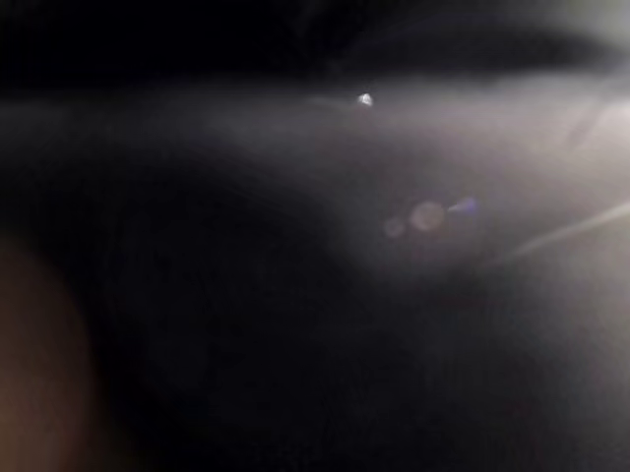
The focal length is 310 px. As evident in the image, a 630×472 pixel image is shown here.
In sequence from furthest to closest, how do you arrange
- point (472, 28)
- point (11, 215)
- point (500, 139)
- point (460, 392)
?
point (500, 139), point (472, 28), point (460, 392), point (11, 215)

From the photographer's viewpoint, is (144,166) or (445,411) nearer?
(445,411)

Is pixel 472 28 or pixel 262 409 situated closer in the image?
pixel 262 409

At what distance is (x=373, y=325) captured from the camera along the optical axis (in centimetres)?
8.4

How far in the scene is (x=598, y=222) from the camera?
10.0 cm

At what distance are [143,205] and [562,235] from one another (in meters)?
0.123

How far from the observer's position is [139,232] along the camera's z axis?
7.4 cm

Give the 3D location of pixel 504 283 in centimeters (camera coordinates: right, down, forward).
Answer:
(5.5, 0.9, 9.3)

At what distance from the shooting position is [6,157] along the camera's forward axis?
0.070 metres

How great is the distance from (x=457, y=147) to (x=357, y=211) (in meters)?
0.092

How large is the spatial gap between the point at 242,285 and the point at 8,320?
0.062m

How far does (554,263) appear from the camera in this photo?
97 millimetres

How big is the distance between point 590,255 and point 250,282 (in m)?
0.106

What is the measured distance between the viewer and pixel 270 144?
10.9 centimetres

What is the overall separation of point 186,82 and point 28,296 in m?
0.078

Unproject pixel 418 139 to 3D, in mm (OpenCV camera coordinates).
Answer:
(41, -50, 132)

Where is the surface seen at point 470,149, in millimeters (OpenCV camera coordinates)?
(73, -52, 153)

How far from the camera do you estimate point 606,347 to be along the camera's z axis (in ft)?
0.419

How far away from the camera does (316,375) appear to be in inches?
3.15

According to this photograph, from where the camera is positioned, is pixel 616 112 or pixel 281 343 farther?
pixel 616 112

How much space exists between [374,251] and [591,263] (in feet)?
0.235

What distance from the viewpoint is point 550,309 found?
9.6cm

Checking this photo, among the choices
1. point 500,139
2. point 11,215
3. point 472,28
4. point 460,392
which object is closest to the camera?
point 11,215
